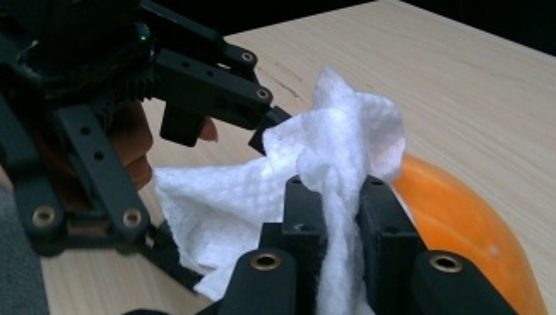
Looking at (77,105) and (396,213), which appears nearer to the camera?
(396,213)

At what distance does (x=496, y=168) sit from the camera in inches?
12.08

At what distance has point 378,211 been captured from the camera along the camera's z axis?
0.08 m

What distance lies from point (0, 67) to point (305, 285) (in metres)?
0.12

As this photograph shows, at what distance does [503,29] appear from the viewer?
151.7 cm

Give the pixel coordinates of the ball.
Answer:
(462, 226)

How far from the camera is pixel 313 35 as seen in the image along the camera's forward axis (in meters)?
0.54

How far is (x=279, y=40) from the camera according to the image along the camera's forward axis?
53.2 centimetres

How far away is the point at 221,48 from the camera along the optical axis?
0.575ft

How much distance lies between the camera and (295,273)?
0.214ft

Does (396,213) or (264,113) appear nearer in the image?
(396,213)

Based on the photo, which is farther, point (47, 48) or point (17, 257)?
point (17, 257)

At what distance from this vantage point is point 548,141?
33.4cm

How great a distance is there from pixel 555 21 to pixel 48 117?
1.86 meters

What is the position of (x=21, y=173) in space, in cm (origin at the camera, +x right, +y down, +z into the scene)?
(-7.5, 0.5, 11.1)

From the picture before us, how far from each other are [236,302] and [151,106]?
37.4cm

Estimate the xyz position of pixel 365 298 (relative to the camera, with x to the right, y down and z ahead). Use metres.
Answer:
(0.018, 0.030, 0.076)

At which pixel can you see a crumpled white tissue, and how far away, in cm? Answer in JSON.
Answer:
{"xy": [336, 141], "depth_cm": 10.2}

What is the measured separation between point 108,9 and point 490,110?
1.203 ft
